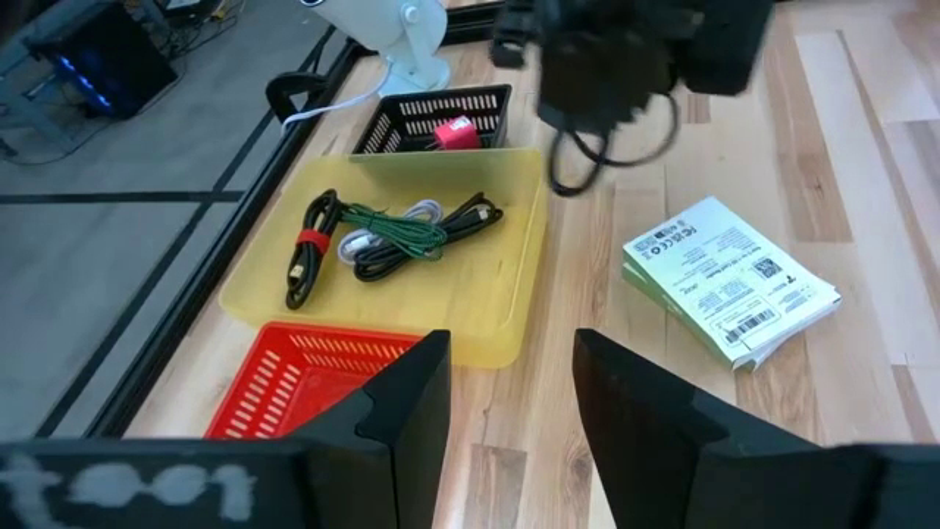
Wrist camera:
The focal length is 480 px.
In order to align with the yellow bin at (464,293), should the arm translate left or right?
=> Left.
How far left or right should I steer the arm to line up with the red basket at (309,365) in inches?
=> Left by 5.9 in.
Along the approach vector, what's the offset from the TCP to the yellow bin at (464,293) in inches?
=> 11.3 in.
Distance from the jaw tips to the red basket at (309,365) along the approach axis in inches?
=> 10.0 in.
